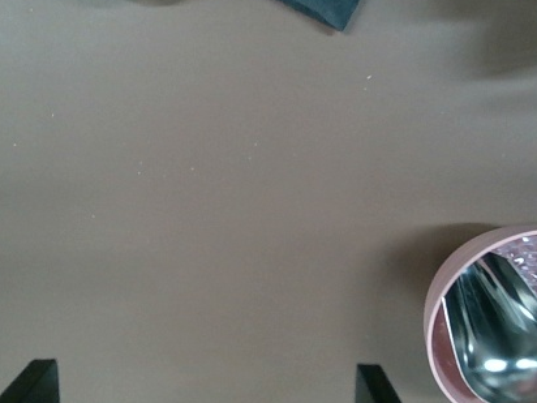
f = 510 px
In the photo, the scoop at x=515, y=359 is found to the right of the gripper.
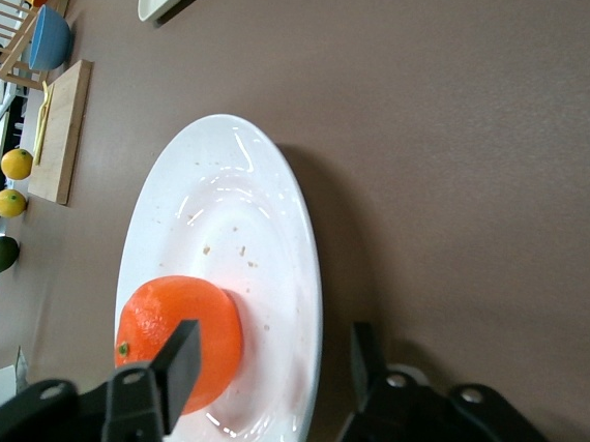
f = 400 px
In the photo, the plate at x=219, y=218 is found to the left of the gripper.
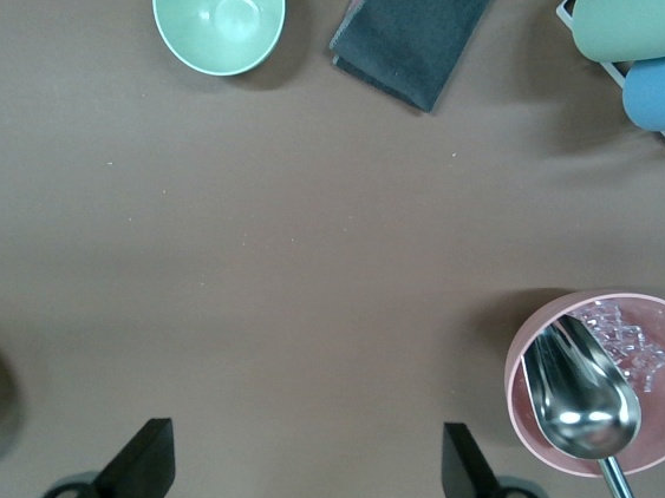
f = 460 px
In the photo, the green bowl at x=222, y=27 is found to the left of the gripper.
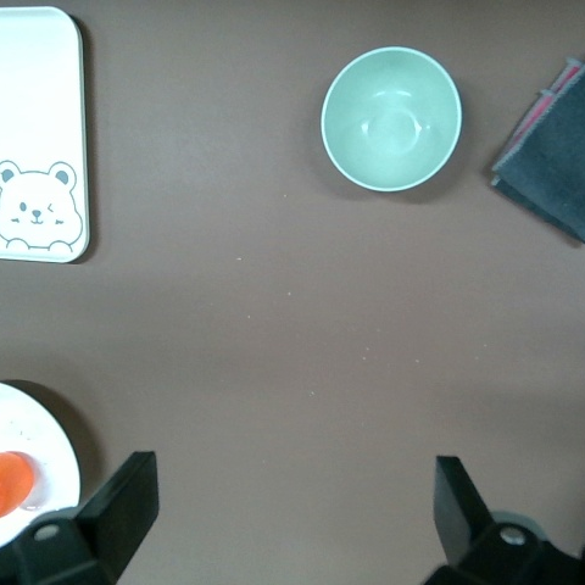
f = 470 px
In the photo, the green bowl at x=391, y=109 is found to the right of the gripper.
